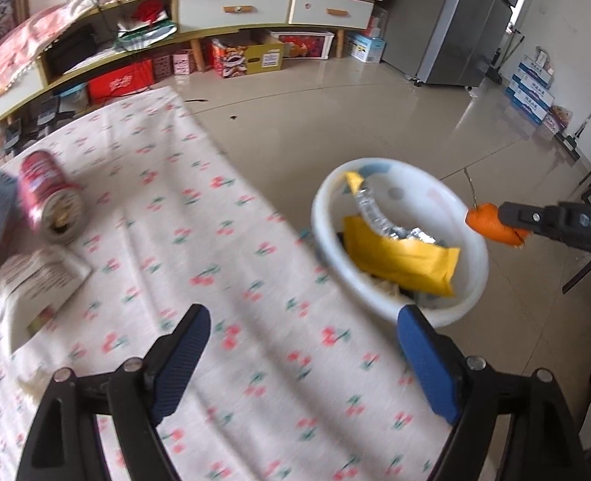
How far into the scene is the spot at x=123, y=114, counting from the camera? Roughly is fine. Don't use digits.
Twenty-five centimetres
How much larger is the depth of the spot at x=318, y=61 than that of the spot at x=357, y=113? Roughly is fine. Don't use digits.
Twenty-four centimetres
Tell me how far into the scene the spot at x=469, y=92 sits, measured from the camera. Roughly is fine. Don't use digits.
One hundred forty-four centimetres
